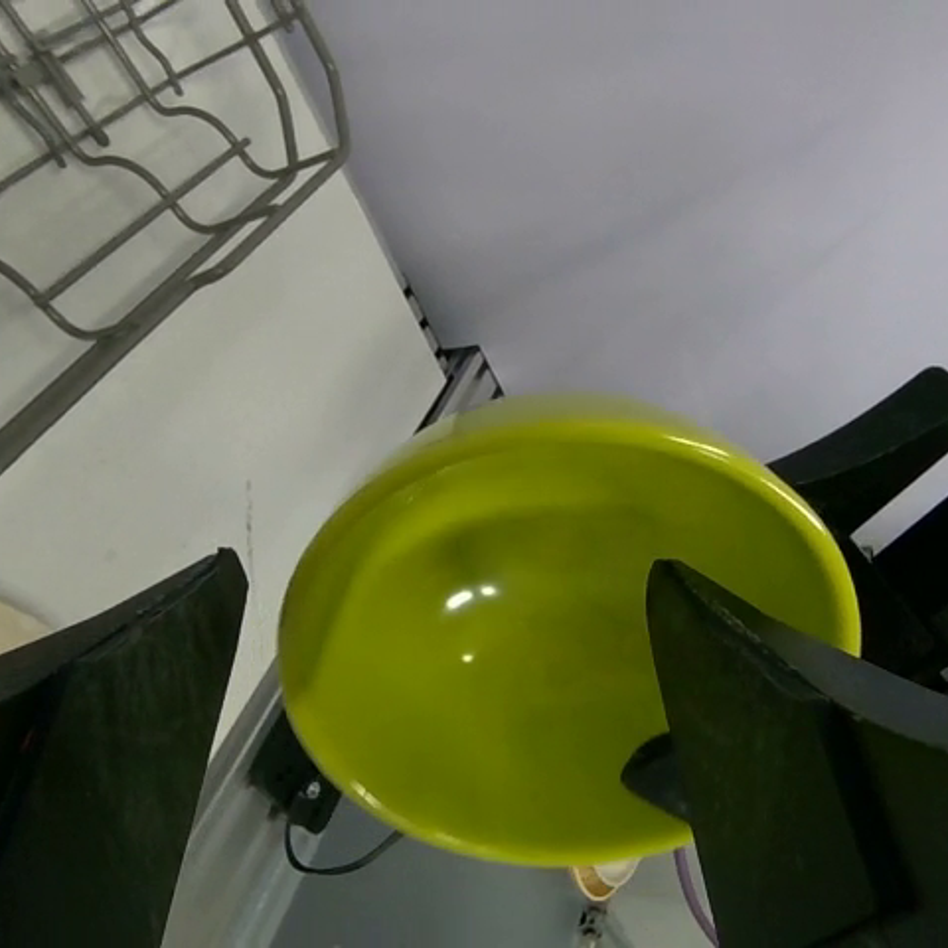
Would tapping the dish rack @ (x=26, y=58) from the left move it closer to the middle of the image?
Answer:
yes
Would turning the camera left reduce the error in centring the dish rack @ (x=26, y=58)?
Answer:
yes
